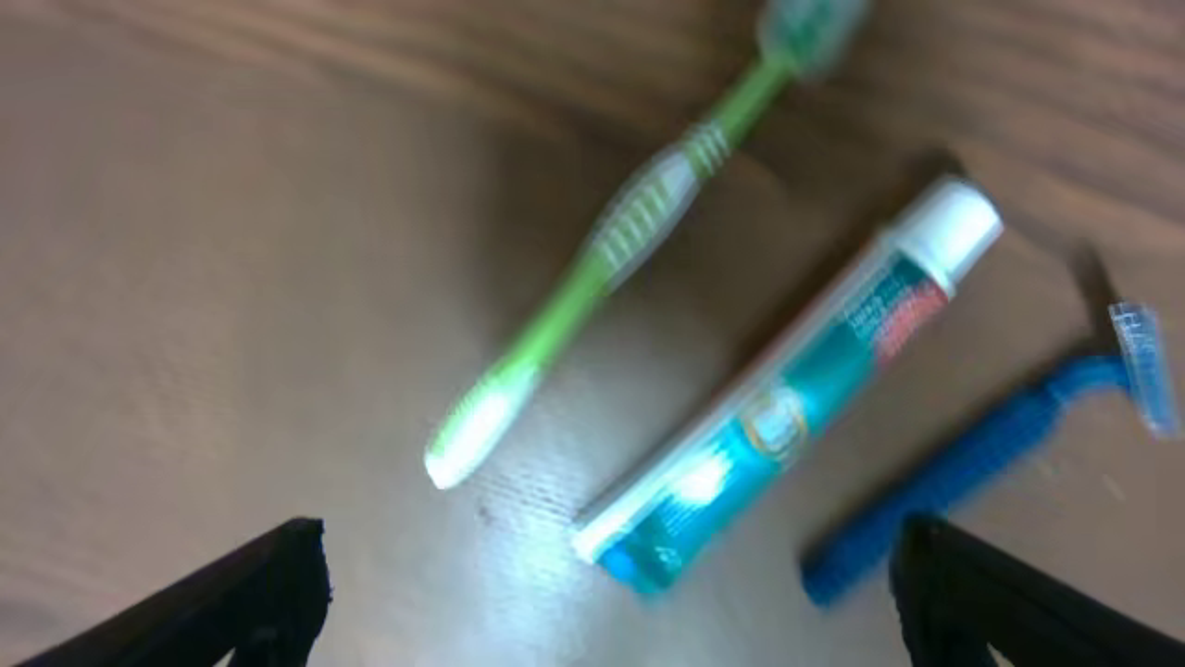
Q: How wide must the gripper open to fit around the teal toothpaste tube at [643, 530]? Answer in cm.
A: 2.6 cm
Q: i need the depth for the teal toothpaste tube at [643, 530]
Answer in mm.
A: 173 mm
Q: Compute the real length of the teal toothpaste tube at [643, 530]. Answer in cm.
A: 14.5 cm
